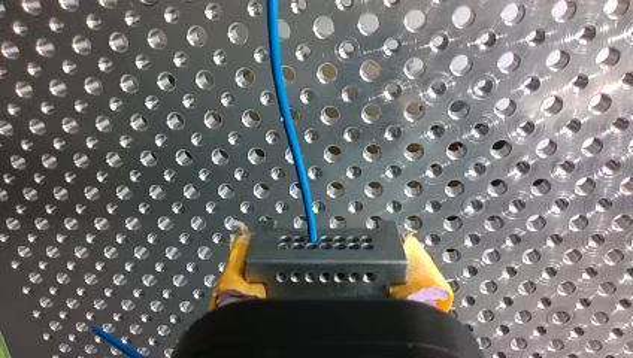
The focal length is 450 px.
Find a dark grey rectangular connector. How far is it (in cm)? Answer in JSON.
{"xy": [350, 264], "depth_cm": 11.3}
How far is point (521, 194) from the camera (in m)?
0.223
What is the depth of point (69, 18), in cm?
21.7
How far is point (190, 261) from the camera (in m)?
0.270
